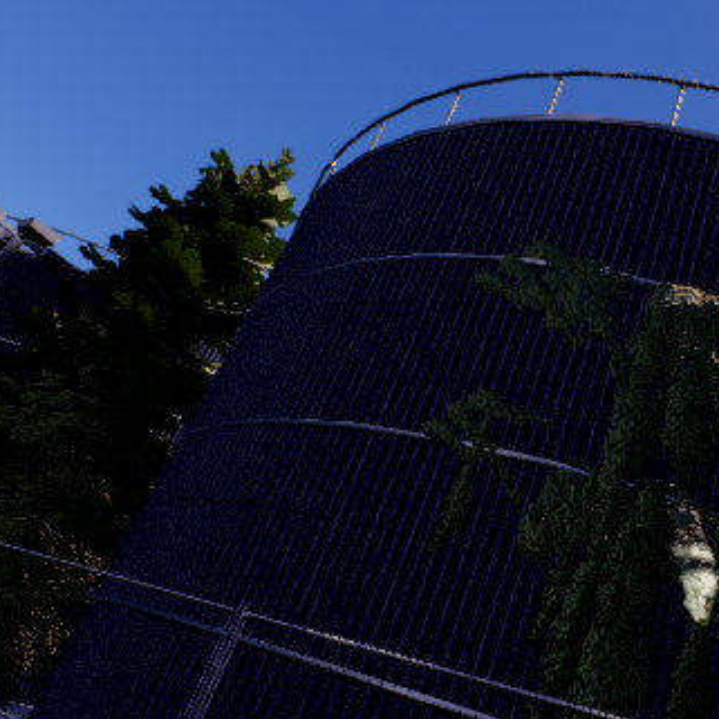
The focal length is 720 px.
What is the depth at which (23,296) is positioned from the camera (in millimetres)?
25086

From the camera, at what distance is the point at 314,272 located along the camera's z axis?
43.6ft

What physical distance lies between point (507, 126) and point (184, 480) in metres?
8.06

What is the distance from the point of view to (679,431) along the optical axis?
27.9ft

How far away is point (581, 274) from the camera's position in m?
10.1

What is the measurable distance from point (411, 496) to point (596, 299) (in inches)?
149

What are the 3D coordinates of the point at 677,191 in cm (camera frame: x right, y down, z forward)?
(487, -259, 1053)

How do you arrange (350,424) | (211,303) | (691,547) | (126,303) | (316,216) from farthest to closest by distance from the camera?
(211,303)
(126,303)
(316,216)
(350,424)
(691,547)

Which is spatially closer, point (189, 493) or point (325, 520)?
point (325, 520)

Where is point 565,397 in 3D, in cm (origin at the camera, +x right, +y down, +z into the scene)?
(273, 49, 914)

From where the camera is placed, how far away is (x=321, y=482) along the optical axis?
32.5ft

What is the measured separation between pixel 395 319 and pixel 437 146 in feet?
12.9

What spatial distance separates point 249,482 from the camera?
10.8 meters

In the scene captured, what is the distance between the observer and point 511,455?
8.89 m

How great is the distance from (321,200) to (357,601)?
31.0 feet

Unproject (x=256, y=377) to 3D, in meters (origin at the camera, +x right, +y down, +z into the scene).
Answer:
(-1.64, 0.33, 12.55)

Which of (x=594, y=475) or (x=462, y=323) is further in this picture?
(x=462, y=323)

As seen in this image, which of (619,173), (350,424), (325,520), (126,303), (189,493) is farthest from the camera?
(126,303)

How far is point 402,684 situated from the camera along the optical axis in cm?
785

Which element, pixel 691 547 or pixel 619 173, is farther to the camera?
pixel 619 173

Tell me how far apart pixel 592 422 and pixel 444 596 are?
9.55 feet

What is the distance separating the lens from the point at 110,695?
1004 cm

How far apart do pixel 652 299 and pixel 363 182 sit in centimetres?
655
